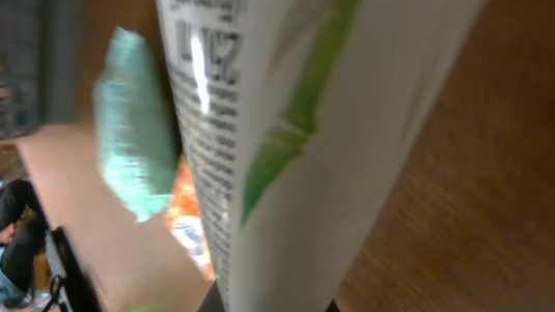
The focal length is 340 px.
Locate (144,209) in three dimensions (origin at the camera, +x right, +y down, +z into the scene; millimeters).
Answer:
(-89, 36, 221)

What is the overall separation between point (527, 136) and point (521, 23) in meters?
0.032

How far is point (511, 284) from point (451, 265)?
0.057ft

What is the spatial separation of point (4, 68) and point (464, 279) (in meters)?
0.435

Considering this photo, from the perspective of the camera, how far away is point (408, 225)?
0.128 meters

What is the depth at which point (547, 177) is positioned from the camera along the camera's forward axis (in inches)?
3.87

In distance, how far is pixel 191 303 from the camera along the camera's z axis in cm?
25.3

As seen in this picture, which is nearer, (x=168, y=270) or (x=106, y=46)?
(x=168, y=270)

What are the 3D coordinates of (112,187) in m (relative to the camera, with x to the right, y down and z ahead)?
(-0.112, 0.021, 0.224)

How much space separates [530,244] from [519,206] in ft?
0.038

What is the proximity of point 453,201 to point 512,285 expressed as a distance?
3.0cm

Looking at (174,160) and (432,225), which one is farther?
(174,160)

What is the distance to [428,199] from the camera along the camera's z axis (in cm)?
12.2

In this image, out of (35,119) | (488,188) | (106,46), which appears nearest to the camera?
(488,188)

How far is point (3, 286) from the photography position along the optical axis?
1.421 meters

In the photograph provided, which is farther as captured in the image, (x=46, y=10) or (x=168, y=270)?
(x=46, y=10)

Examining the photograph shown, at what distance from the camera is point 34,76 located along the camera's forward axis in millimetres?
365

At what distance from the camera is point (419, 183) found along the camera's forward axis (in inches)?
4.86

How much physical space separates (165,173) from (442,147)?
0.158 m

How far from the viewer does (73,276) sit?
1.571ft

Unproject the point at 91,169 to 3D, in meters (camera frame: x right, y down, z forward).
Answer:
(-0.211, 0.015, 0.372)

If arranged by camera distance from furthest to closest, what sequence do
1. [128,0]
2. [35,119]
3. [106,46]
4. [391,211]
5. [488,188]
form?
1. [35,119]
2. [106,46]
3. [128,0]
4. [391,211]
5. [488,188]

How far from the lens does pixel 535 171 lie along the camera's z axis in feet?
0.327
